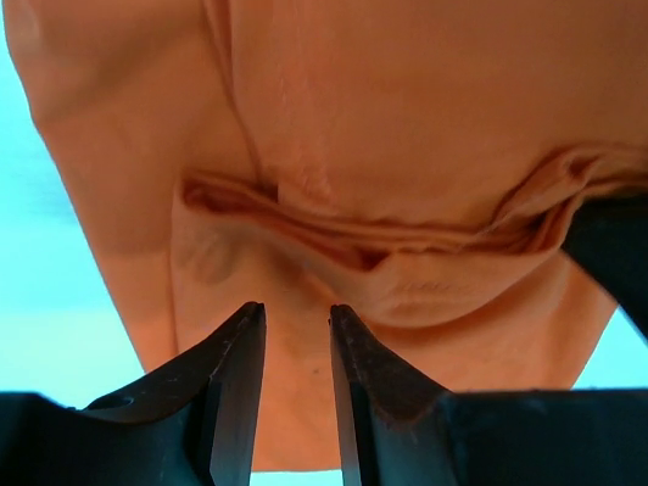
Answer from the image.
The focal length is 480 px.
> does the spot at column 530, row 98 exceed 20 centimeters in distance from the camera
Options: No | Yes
No
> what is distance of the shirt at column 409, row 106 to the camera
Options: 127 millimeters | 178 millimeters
127 millimeters
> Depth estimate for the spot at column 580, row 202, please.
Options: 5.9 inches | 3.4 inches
5.9 inches
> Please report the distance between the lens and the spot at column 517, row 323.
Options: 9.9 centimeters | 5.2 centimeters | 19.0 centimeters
19.0 centimeters
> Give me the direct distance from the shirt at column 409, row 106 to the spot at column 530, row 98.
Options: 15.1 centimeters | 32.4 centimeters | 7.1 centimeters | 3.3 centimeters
3.3 centimeters
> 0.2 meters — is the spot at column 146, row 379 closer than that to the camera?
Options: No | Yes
Yes
